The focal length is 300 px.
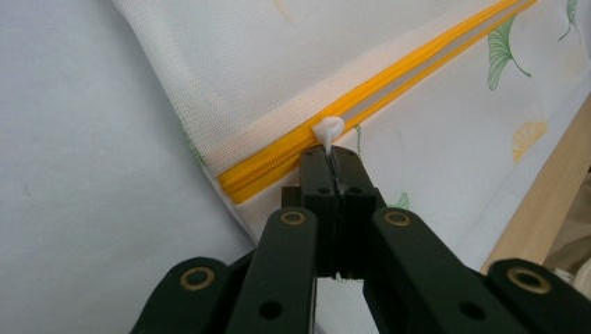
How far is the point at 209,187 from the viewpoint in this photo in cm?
10.4

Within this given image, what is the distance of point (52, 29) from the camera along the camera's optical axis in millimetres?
102

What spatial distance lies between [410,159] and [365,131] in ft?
0.109

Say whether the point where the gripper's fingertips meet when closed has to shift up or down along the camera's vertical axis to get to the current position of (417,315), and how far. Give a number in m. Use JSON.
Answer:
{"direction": "down", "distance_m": 0.024}

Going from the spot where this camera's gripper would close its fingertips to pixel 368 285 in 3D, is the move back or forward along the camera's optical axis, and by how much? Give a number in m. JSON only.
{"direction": "back", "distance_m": 0.035}

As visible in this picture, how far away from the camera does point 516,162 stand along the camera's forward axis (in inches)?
8.24

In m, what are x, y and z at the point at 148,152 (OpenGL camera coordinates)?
(-0.054, 0.005, -0.110)

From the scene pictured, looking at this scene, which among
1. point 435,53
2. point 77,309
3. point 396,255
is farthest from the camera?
point 435,53

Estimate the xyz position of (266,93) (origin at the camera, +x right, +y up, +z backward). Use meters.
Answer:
(-0.011, 0.028, -0.116)

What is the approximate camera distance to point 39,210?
95mm

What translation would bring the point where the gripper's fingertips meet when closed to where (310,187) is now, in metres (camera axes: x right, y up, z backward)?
(-0.006, -0.004, 0.026)

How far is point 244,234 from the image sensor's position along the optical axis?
0.104 metres

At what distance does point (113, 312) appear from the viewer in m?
0.100

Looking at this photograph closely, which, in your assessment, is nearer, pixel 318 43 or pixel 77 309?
pixel 77 309

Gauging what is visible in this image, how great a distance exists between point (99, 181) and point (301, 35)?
4.14 inches

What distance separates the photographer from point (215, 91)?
0.335 ft

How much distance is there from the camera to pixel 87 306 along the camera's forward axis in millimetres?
97

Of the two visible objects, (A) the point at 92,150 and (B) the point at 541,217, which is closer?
(A) the point at 92,150

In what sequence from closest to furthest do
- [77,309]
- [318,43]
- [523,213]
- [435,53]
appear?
[77,309], [318,43], [435,53], [523,213]

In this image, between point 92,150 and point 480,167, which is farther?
point 480,167

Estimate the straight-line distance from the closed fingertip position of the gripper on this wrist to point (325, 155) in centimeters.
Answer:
0.6

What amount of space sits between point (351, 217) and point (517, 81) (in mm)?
219

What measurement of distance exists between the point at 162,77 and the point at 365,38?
0.106m

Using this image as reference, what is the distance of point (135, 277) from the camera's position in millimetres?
104

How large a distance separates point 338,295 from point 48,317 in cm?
10.1

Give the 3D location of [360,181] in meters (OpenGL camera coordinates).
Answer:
(0.019, -0.004, -0.089)

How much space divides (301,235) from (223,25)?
10.0cm
